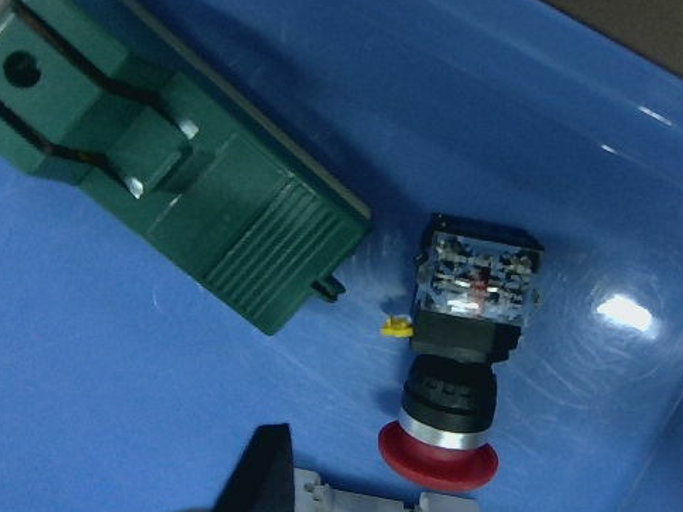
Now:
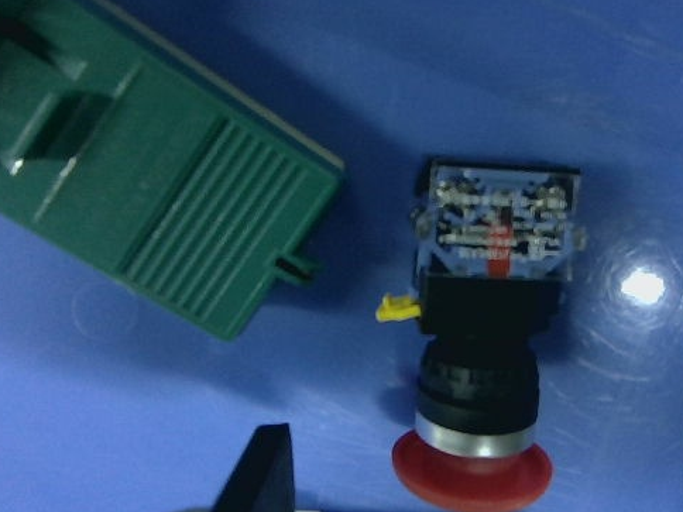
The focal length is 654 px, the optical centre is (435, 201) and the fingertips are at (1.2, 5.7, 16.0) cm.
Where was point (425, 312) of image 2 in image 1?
[416, 334]
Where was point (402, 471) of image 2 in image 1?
[385, 451]
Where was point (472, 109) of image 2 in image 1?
[474, 182]
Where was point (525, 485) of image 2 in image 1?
[477, 474]
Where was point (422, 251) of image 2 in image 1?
[420, 290]
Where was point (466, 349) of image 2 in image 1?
[443, 366]
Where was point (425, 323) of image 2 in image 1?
[415, 342]
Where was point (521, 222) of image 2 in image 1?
[495, 279]
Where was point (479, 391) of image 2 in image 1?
[449, 399]
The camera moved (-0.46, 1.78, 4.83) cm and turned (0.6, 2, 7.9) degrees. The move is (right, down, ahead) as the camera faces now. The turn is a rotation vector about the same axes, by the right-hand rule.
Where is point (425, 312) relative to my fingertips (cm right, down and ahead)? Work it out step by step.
In image 1: (416, 334)
Lens distortion: small
Corrected for the turn = (416, 334) rotated by (-0.6, -2, -7.9) degrees = (412, 344)
Disparity in y = 344 − 312 = 32 px
Pixels from centre = 344 − 201 = 143 px
Depth = (focal length × move down − pixels from centre × move ahead) / disparity = (654 × 1.78 − 143 × 4.83) / 32 = (1164.12 − 690.69) / 32 = 473.43 / 32 = 14.8 cm
Right of the camera = (x − centre x) × depth / focal length = (425 − 435) × 14.8 / 654 = -0.2 cm
Down from the camera = (y − centre y) × depth / focal length = (312 − 201) × 14.8 / 654 = 2.5 cm
Offset = (right, down, depth) − fingertips = (-0.2, 2.5, 14.8) − (1.2, 5.7, 16.0) = (-1.4, -3.2, -1.2) cm
Would closing now pinch that exact spot? no
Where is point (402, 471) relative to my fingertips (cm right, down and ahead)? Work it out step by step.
In image 1: (385, 451)
Lens distortion: small
Corrected for the turn = (385, 451) rotated by (-0.6, -2, -7.9) degrees = (397, 466)
Disparity in x = 397 − 402 = -5 px, too small to triangulate
Depth by eye ≈ 15.2 cm
Right of the camera = (x − centre x) × depth / focal length = (402 − 435) × 15.2 / 654 = -0.8 cm
Down from the camera = (y − centre y) × depth / focal length = (471 − 201) × 15.2 / 654 = 6.3 cm
Offset = (right, down, depth) − fingertips = (-0.8, 6.3, 15.2) − (1.2, 5.7, 16.0) = (-2.0, 0.6, -0.8) cm
Would closing now pinch that exact spot? maybe
